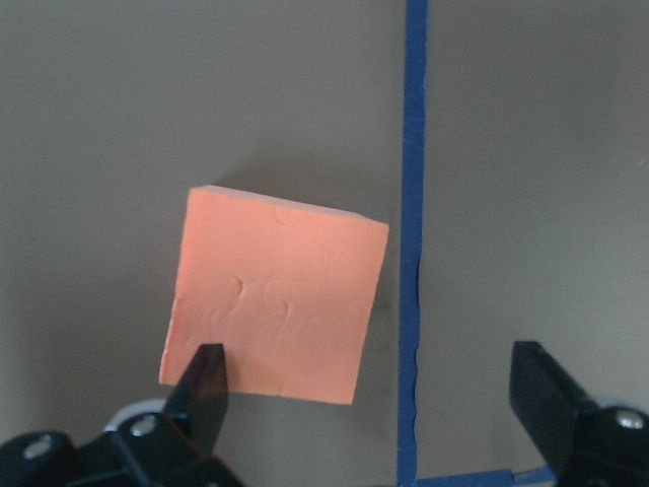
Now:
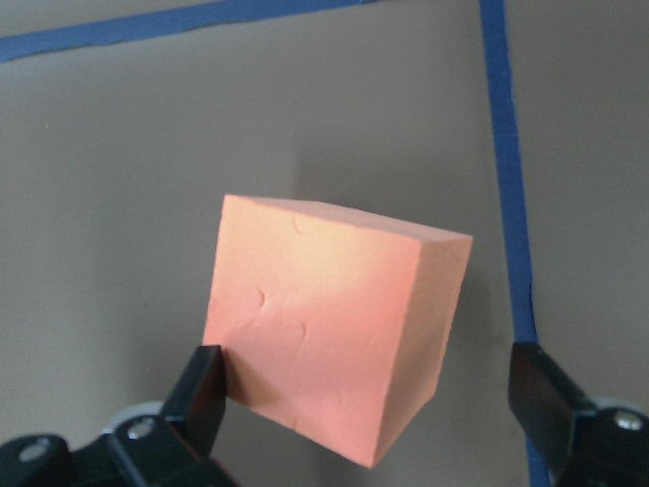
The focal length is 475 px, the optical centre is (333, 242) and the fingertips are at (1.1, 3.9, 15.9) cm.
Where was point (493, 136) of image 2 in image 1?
[403, 119]
